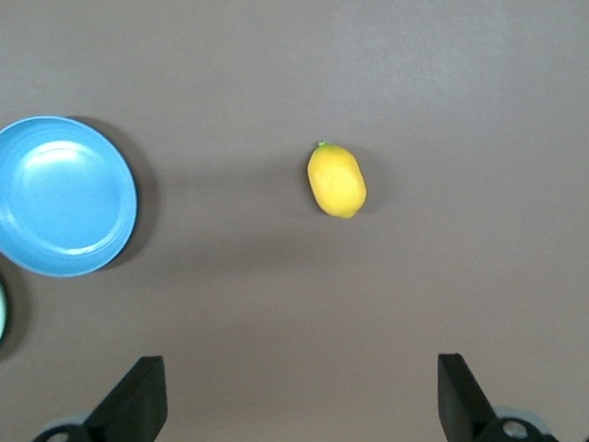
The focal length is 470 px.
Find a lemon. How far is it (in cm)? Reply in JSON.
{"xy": [336, 181], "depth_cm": 51.8}
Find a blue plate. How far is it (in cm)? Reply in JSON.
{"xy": [55, 195], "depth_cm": 57.8}
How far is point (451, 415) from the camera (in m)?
0.131
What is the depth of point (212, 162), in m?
0.572
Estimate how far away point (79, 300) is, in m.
0.610
